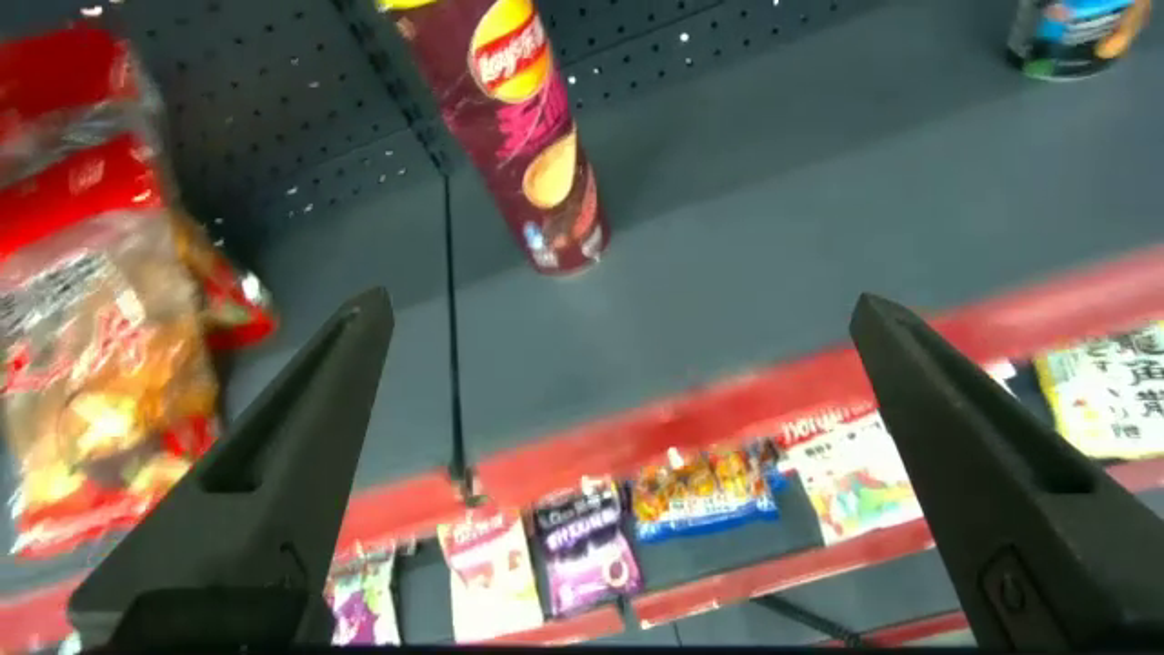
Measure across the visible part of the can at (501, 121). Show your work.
Physical size ≈ 6.7 cm
Edges: (461, 145), (564, 87)
Apparent size = √((564 − 461)² + (145 − 87)²) = 118 px
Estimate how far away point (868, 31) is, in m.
0.47
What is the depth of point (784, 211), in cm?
39.1
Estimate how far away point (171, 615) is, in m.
0.06
